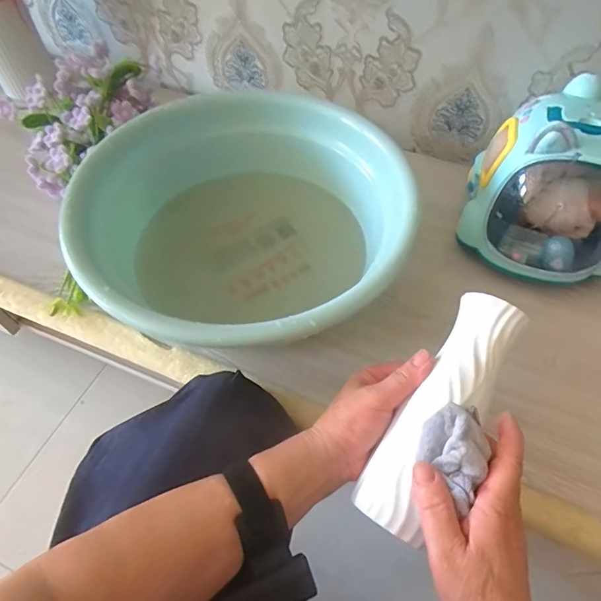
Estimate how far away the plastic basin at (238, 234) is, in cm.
50.1
